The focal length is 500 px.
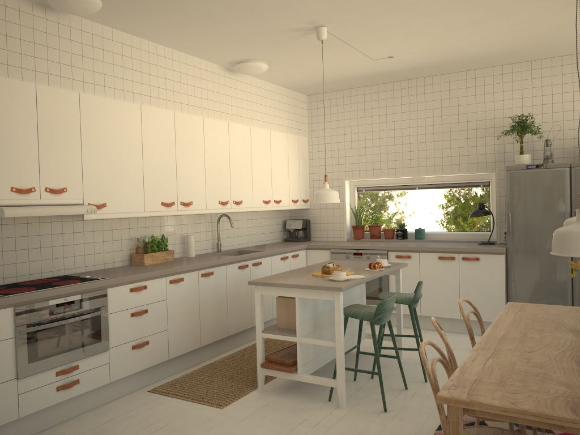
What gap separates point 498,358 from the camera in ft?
7.09

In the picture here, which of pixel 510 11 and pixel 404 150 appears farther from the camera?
pixel 404 150

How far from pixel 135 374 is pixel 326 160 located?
377cm

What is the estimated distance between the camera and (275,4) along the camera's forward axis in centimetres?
366

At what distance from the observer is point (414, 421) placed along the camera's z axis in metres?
3.29

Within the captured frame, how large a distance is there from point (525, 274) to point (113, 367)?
12.8 ft

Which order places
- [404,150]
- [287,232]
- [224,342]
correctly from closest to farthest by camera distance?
[224,342] < [404,150] < [287,232]

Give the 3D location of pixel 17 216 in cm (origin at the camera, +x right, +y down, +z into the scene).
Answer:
(-173, 1, 319)

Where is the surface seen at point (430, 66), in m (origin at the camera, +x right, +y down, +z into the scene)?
(1.54, -1.61, 5.50)

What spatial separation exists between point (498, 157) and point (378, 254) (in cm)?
171

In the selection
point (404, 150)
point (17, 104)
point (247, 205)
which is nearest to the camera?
point (17, 104)

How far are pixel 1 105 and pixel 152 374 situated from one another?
7.61ft

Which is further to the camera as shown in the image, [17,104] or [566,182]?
[566,182]

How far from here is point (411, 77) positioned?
5989mm

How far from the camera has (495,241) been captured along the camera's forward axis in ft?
18.5

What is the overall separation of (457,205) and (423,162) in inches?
25.4

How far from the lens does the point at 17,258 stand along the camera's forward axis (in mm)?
3679

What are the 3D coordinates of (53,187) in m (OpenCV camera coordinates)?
(-1.68, -0.19, 3.57)

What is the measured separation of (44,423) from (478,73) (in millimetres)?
5323

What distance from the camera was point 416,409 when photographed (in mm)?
3475

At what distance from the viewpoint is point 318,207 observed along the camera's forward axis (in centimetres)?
677

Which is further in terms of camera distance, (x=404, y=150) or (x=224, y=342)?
(x=404, y=150)

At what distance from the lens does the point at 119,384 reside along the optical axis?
3.84 metres
